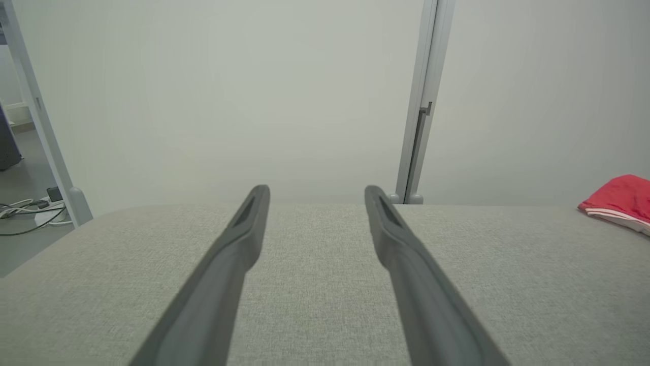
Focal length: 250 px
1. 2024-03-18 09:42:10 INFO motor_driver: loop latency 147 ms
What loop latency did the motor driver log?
The logged loop latency was 147 ms.
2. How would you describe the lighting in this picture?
Soft and fairly even
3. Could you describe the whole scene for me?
Two grey gripper fingers reach over a light grey, fabric-like surface that is mostly empty, with a red item with a pale edge at the far right. Behind it are pale panels with metal frames, and some cables lie on the floor at the left.
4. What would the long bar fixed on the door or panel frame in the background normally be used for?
A fitting like that is normally used as a handle or latch for opening and closing the panel.
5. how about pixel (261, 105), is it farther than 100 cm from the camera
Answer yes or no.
No
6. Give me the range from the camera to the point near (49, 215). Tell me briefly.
About 103.6 cm from the camera.
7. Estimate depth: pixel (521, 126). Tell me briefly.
Depth: 65.4 cm.
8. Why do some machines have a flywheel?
A flywheel stores rotational energy and helps keep the machine's speed steady.
